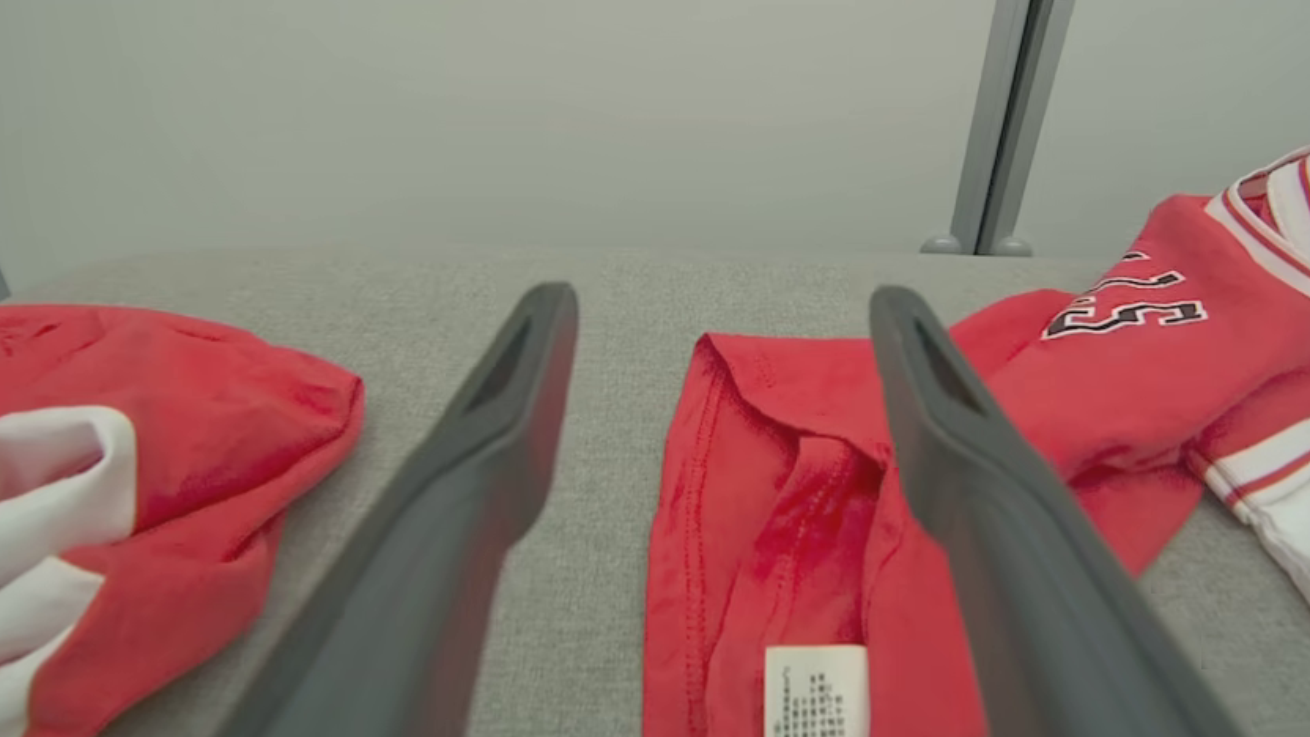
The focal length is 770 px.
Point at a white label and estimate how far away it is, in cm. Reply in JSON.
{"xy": [814, 674], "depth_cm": 18.3}
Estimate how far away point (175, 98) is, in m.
0.678
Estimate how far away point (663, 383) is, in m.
0.310
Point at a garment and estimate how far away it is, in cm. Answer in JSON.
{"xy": [30, 465], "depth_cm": 18.3}
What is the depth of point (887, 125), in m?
0.703
